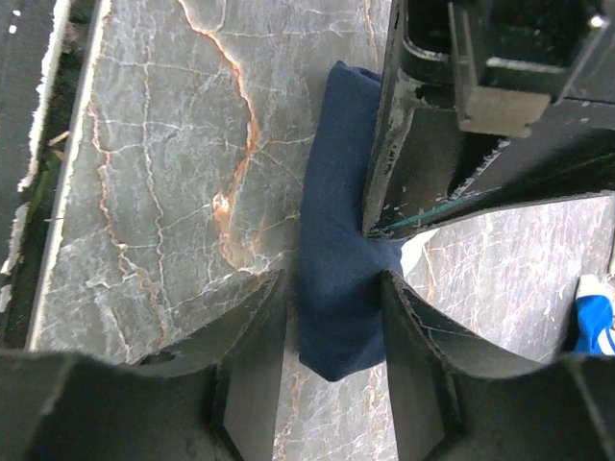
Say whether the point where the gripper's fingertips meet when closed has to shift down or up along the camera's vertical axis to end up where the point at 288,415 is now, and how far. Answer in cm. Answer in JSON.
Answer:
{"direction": "down", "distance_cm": 5.9}

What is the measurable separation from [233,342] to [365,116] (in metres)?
0.091

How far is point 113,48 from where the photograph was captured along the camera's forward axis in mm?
111

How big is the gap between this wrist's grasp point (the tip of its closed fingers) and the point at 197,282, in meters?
0.047

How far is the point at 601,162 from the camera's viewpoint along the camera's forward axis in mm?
91

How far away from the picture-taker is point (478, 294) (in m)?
0.244

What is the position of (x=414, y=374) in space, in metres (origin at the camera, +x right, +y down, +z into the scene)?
(0.021, 0.027, 0.078)

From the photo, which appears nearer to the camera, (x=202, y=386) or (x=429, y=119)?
(x=202, y=386)

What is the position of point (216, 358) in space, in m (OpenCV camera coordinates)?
(-0.016, 0.023, 0.074)

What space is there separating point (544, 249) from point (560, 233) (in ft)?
0.092

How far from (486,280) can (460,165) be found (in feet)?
0.559

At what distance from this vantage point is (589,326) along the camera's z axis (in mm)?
324

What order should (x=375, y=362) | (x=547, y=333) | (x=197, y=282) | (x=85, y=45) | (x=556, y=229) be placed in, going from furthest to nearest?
(x=547, y=333)
(x=556, y=229)
(x=375, y=362)
(x=197, y=282)
(x=85, y=45)

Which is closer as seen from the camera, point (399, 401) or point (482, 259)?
point (399, 401)

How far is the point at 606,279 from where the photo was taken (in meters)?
0.385

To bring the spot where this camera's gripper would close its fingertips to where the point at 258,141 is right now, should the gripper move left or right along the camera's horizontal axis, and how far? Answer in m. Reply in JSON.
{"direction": "left", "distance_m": 0.026}

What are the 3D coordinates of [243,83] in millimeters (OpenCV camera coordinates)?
(-20, -47, 133)

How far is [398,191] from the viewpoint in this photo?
0.116m

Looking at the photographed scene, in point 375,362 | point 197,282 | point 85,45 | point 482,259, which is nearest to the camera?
point 85,45

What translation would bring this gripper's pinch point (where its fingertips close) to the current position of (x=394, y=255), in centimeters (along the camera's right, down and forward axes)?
(2.3, -0.8, 0.3)

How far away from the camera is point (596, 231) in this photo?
1.137 feet

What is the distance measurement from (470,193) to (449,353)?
54 millimetres

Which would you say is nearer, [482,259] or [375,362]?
[375,362]

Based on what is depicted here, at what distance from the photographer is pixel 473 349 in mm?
77

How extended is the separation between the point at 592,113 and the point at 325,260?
9.4 cm

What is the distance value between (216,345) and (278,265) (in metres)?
0.072

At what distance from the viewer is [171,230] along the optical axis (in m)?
0.129
